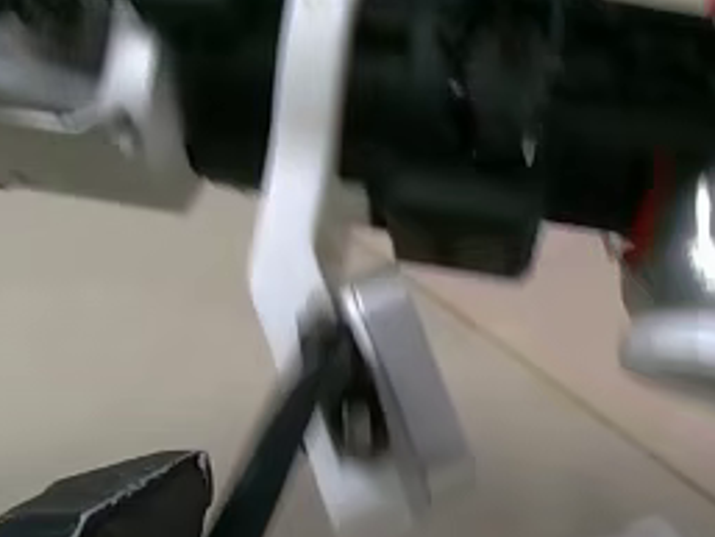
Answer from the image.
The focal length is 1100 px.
Next: the spot at (440, 34) or the spot at (154, 151), which is closer to the camera? Tell me briefly.
Answer:
Looks like the spot at (440, 34).
What is the depth value of the spot at (549, 126)? Tell me briefly.
Answer:
Roughly 190 mm.
Calculate the distance from the spot at (549, 126) to the spot at (176, 190). Tell me briefly.
Answer:
Roughly 78 mm.
Which is the more faraway one, the spot at (660, 159) or the spot at (176, 190)? Answer in a sentence.
Answer:
The spot at (176, 190) is deeper.
Say the depth of the spot at (415, 377). Tell me briefly.
Answer:
Looks like 173 mm.
Say how far the spot at (440, 34) is from the spot at (274, 421). Tell me briefly.
Answer:
Roughly 75 mm.
